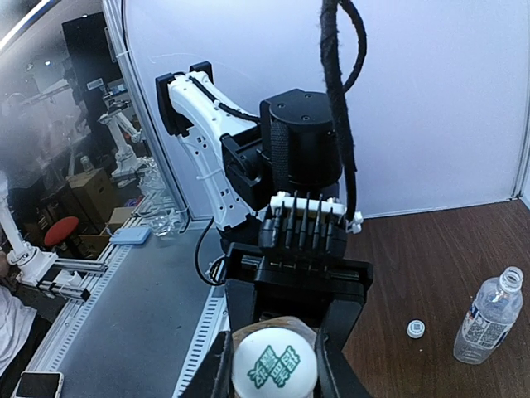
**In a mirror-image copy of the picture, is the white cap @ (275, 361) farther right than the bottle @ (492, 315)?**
Yes.

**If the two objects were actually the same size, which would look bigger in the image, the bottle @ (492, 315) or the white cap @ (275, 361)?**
The white cap.

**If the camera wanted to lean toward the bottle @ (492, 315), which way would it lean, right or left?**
Right.

